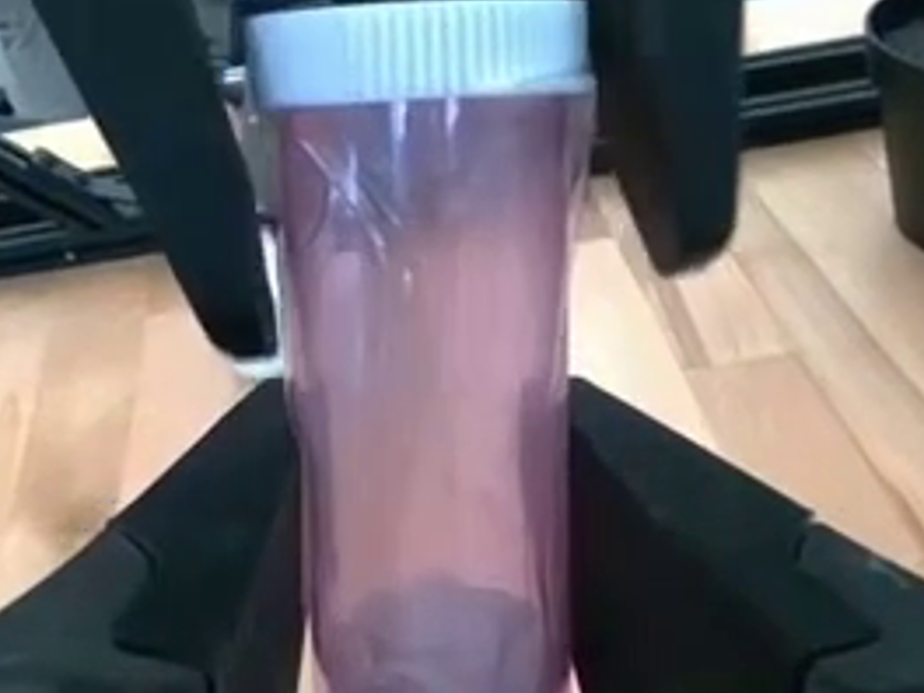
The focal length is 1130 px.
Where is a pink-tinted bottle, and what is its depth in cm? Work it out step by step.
Location: (428, 488)
Endpoints: (294, 417), (570, 392)
Span in the image = sqrt((570 - 294)^2 + (417 - 392)^2) = 277 px
Actual span ≈ 2.2 cm
Depth = focal length * actual span / span in the image = 1130 * 2.2 / 277 = 9.0 cm
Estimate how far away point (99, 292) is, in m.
0.60
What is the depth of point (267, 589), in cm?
7.0
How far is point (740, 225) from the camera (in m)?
0.55
